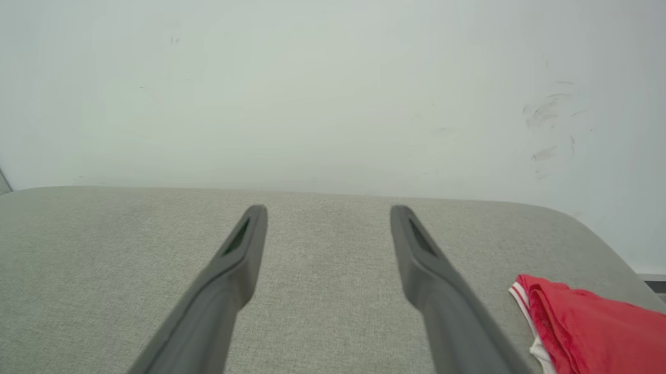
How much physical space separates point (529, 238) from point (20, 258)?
2.251 ft

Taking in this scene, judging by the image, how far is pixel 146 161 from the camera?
29.78 inches

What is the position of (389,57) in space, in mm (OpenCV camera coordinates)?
(107, -248, 598)

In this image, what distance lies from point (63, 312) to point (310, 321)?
26.1cm

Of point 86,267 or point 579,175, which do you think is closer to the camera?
point 86,267

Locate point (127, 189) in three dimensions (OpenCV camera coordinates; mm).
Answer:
(-404, 5, 590)

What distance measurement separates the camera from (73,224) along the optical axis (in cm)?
45.4

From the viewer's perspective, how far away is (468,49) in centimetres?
57.9

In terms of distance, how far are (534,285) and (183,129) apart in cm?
71.8

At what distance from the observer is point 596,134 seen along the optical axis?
0.62 metres

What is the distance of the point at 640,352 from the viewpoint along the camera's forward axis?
23.4cm

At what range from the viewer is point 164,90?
2.201ft

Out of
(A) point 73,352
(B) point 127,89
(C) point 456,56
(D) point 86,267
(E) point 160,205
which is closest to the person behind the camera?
(A) point 73,352

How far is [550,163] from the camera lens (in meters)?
0.66

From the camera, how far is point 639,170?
0.65 metres

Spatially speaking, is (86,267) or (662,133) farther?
(662,133)

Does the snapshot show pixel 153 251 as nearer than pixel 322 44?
Yes

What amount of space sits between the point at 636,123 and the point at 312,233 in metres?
0.68

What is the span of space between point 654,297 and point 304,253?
412mm

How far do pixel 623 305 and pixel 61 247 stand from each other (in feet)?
2.17

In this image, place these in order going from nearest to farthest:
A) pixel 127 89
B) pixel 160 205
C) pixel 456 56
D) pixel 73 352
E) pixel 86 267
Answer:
pixel 73 352, pixel 86 267, pixel 160 205, pixel 456 56, pixel 127 89

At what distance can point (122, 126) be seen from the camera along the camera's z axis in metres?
0.72

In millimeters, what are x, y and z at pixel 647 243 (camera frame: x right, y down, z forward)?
(751, 134, 718)
